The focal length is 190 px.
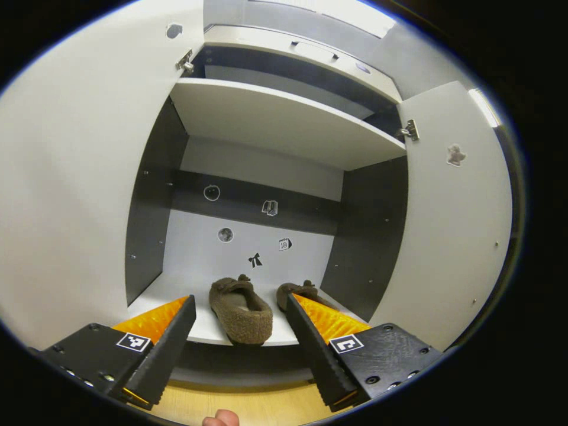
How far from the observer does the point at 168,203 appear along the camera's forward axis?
40.6cm

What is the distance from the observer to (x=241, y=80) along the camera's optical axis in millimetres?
351

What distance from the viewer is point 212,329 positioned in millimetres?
249

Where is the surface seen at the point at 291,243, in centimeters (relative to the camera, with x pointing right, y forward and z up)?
(2.3, 53.5, -9.8)

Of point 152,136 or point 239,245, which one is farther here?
point 239,245

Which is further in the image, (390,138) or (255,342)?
(390,138)

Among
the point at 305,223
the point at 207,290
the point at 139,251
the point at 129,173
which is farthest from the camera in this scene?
the point at 305,223

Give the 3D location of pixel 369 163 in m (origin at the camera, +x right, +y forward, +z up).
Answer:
(0.228, 0.444, 0.145)

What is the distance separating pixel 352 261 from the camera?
0.461 meters

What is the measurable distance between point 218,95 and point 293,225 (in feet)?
1.341

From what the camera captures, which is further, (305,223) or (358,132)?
(305,223)

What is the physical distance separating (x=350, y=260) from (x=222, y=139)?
0.489 m

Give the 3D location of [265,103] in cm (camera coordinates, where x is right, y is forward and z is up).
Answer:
(-2.2, 26.9, 20.8)

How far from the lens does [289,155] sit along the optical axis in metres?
0.505

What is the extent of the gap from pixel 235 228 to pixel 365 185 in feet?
1.207

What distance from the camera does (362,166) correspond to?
48.0 centimetres

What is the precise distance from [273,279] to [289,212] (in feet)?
0.751

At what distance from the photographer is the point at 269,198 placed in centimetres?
50.2

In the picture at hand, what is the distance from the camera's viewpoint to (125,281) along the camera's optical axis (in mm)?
205

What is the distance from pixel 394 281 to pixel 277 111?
41.9 cm

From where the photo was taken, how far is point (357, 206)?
48.7 centimetres

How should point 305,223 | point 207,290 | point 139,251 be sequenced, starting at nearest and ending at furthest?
point 139,251, point 207,290, point 305,223

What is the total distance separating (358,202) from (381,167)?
0.420ft
